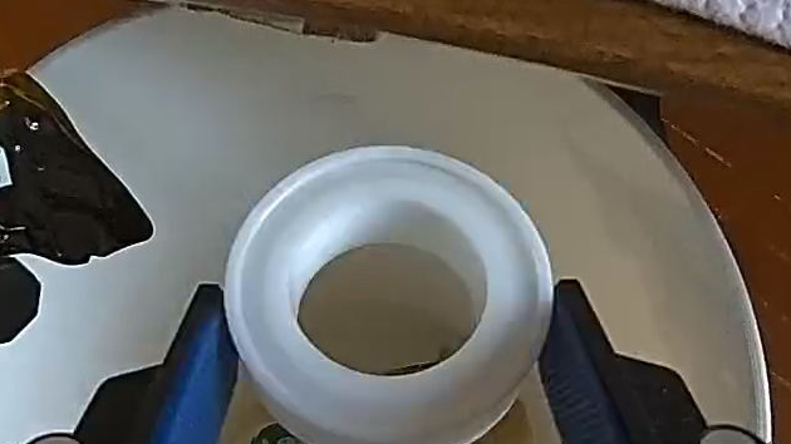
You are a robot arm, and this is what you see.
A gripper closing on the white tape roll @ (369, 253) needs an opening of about forty-eight millimetres.
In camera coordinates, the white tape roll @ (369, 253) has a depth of one hundred twenty-eight millimetres.
